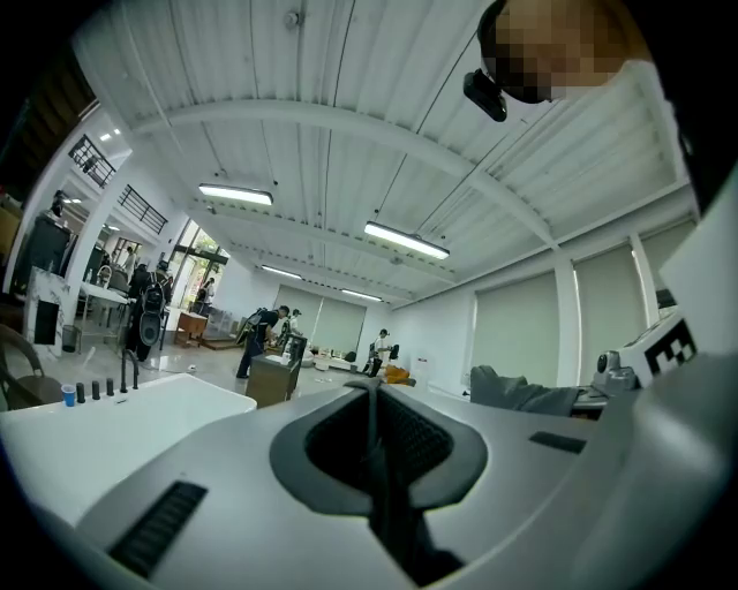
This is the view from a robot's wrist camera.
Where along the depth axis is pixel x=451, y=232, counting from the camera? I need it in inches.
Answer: 87
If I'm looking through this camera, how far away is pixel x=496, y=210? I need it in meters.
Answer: 1.63
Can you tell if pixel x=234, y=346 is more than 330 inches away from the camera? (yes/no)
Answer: no
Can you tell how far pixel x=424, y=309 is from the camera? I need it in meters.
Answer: 4.45
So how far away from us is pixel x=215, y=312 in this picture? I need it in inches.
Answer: 168
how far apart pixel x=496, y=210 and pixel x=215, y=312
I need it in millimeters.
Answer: 6968
